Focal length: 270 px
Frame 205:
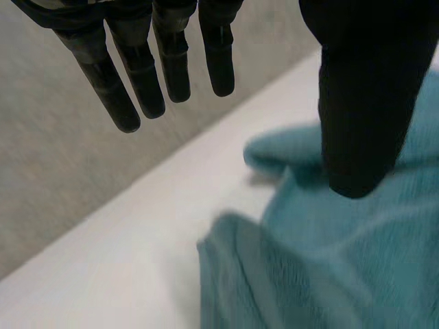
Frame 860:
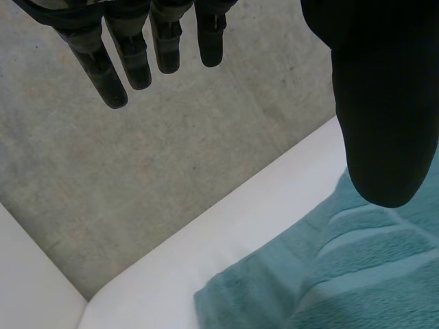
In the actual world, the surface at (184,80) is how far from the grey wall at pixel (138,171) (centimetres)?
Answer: 23.4 centimetres
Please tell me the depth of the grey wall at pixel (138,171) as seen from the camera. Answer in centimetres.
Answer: 60.2 centimetres
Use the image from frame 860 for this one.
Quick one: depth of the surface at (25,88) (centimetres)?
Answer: 53.6 centimetres
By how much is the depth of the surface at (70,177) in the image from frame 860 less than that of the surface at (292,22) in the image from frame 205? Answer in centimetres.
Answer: 21.4 centimetres
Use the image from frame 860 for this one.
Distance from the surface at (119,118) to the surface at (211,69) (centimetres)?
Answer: 23.8 centimetres
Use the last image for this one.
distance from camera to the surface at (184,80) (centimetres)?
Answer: 61.4 centimetres
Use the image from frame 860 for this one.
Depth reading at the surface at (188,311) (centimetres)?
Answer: 32.9 centimetres
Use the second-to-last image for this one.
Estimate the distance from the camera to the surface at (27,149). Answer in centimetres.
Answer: 54.1 centimetres
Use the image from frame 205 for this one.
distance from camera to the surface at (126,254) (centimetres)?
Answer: 39.7 centimetres
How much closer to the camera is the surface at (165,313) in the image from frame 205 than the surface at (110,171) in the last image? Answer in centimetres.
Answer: 31.9 centimetres
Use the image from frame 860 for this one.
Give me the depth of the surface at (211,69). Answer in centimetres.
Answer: 62.8 centimetres
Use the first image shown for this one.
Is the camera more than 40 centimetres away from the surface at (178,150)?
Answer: yes
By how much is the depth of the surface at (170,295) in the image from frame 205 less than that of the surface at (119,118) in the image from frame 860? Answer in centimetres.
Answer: 29.9 centimetres
